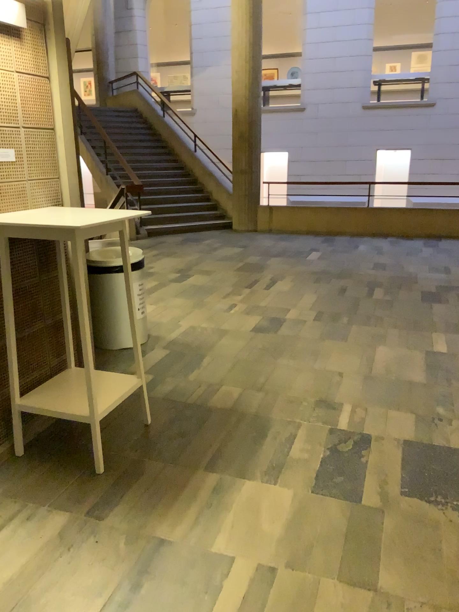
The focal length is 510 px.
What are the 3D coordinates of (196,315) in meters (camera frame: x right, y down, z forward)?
(-0.30, 0.15, 4.71)

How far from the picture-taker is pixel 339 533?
1991 mm

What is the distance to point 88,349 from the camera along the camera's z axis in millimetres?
2320

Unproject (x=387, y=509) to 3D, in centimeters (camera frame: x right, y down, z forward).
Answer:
(66, 88, 213)

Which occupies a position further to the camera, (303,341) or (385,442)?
(303,341)

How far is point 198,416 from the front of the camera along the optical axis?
2.93 m

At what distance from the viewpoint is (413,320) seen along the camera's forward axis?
4.43m

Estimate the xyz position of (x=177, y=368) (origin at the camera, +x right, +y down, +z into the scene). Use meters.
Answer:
(-0.36, 0.48, 3.58)

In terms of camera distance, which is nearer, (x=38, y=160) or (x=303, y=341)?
(x=38, y=160)

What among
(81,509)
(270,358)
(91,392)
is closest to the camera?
(81,509)

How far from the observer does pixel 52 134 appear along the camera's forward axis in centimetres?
270

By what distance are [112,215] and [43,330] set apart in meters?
0.73

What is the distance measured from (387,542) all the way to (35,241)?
2.10 meters

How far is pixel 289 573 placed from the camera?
1803 millimetres

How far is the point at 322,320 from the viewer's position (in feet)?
14.9

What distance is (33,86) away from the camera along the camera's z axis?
253cm

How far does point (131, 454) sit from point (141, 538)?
1.99 ft

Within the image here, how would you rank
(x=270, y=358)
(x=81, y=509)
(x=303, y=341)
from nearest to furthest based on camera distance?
1. (x=81, y=509)
2. (x=270, y=358)
3. (x=303, y=341)

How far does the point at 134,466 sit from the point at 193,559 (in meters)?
0.68

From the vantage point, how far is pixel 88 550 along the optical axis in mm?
1929

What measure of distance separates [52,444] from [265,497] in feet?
3.74

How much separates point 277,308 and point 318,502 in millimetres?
2853

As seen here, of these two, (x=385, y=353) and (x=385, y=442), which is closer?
(x=385, y=442)
